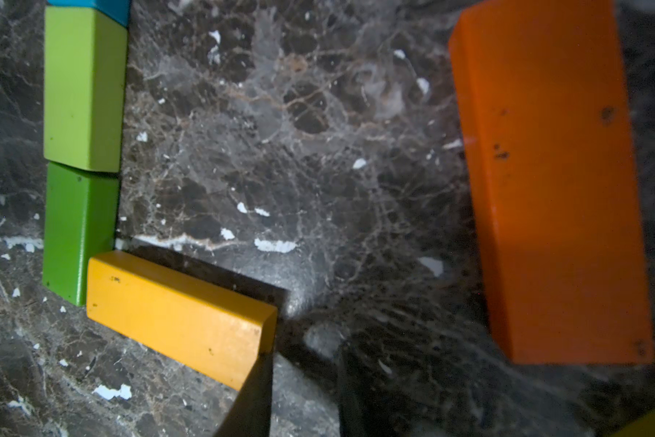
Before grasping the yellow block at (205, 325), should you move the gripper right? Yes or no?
no
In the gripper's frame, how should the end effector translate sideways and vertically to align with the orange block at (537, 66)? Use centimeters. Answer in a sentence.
In the gripper's own frame, pointing the fingers straight at the orange block at (537, 66) calls for a shift of 5.6 centimeters right and 9.3 centimeters up.
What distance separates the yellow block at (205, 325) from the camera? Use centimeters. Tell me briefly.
9.7 centimeters from the camera.
